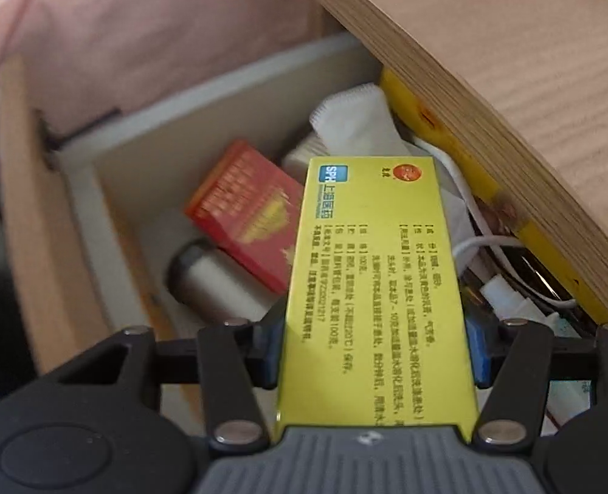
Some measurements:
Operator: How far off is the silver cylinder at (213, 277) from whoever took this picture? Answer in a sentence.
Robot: The silver cylinder at (213, 277) has a depth from the camera of 22.0 cm.
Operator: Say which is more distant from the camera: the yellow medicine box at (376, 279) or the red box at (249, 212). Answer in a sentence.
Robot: Comparing the yellow medicine box at (376, 279) with the red box at (249, 212), the object at greater depth is the red box.
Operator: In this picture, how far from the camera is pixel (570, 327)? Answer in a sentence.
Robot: The distance from the camera to pixel (570, 327) comes out to 20.2 cm.
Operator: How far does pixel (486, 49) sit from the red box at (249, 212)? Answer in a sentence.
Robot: Between the red box at (249, 212) and pixel (486, 49), the distance is 14.9 cm.
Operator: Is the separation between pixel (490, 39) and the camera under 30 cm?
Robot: Yep
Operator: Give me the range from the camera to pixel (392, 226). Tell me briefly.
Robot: Pixel (392, 226) is at a depth of 13.5 cm.
